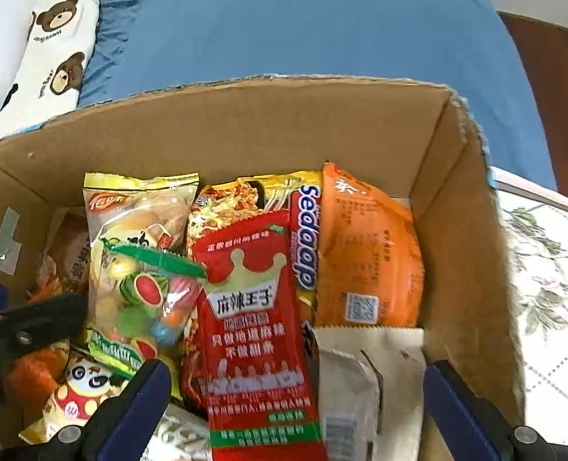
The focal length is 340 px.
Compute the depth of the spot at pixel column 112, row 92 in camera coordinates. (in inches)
~31.4 in
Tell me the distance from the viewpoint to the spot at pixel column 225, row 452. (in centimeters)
~14.3 cm
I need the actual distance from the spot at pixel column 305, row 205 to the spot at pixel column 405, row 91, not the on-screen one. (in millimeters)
~86 mm
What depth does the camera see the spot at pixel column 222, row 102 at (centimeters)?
~16.2 cm
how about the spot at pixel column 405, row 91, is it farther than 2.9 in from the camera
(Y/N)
Y
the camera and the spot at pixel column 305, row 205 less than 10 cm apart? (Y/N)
N
